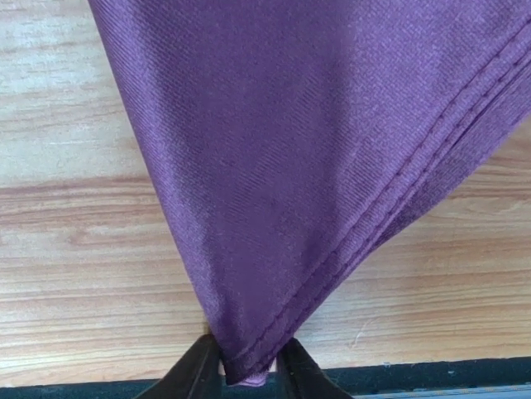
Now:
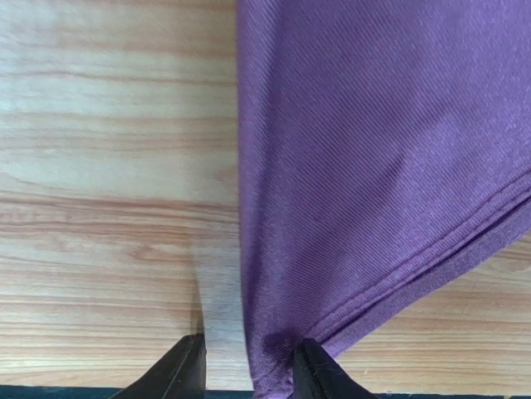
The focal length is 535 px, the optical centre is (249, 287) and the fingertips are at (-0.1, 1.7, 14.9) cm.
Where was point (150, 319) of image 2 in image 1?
[107, 308]
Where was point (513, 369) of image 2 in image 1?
[527, 326]
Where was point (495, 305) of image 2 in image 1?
[485, 254]
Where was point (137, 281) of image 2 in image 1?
[83, 268]
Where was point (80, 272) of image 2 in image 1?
[23, 266]
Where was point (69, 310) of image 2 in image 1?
[24, 306]
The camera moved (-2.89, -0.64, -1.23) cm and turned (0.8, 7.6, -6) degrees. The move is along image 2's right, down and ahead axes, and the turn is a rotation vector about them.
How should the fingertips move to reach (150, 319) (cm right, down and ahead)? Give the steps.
Match in image 1: (107, 308)
Lens distortion: small
With the camera's turn undone = (107, 308) rotated by (-0.8, -7.6, 6) degrees = (26, 297)
Disparity in x = 26 - 150 = -124 px
Pixels from centre = 26 - 249 = -223 px
Depth = (focal length · move right - pixels from centre · move ahead) / disparity = (535 · (-2.89) - (-223) · (-1.23)) / (-124) = (-1546.15 - 274.29) / (-124) = -1820.44 / (-124) = 14.7 cm
Right of the camera = (x - centre x) · depth / focal length = (150 - 249) · 14.7 / 535 = -2.7 cm
Down from the camera = (y - centre y) · depth / focal length = (319 - 287) · 14.7 / 535 = 0.9 cm
From the fingertips = (right, down, depth) - fingertips = (-2.7, 0.9, 14.7) - (-0.1, 1.7, 14.9) = (-2.6, -0.8, -0.2) cm
Between the fingers? maybe
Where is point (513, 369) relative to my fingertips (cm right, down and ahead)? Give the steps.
Match in image 1: (527, 326)
Lens distortion: small
With the camera's turn undone = (527, 326) rotated by (-0.8, -7.6, 6) degrees = (437, 355)
Disparity in x = 437 - 513 = -76 px
Pixels from centre = 437 - 249 = 188 px
Depth = (focal length · move right - pixels from centre · move ahead) / disparity = (535 · (-2.89) - 188 · (-1.23)) / (-76) = (-1546.15 - (-231.24)) / (-76) = -1314.91 / (-76) = 17.3 cm
Right of the camera = (x - centre x) · depth / focal length = (513 - 249) · 17.3 / 535 = 8.5 cm
Down from the camera = (y - centre y) · depth / focal length = (369 - 287) · 17.3 / 535 = 2.7 cm
From the fingertips = (right, down, depth) - fingertips = (8.5, 2.7, 17.3) - (-0.1, 1.7, 14.9) = (8.6, 1.0, 2.4) cm
Between the fingers? no
